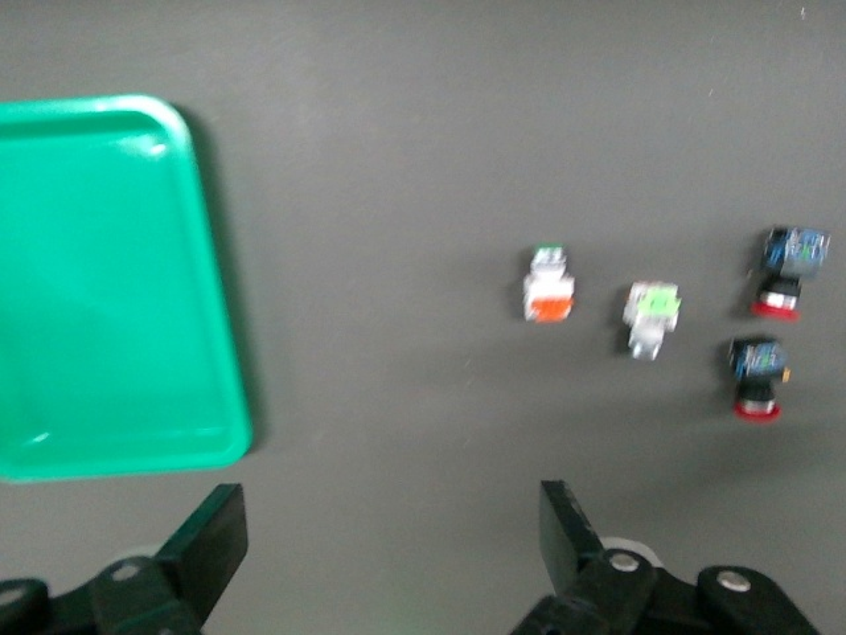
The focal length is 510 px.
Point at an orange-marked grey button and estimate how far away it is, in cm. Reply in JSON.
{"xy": [550, 286], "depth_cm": 44.2}
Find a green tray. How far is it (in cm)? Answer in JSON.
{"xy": [106, 291], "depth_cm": 46.7}
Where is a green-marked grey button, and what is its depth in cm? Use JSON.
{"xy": [651, 308], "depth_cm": 44.7}
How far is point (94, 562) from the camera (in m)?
0.562
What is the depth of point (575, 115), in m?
0.423
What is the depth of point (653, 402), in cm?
50.7
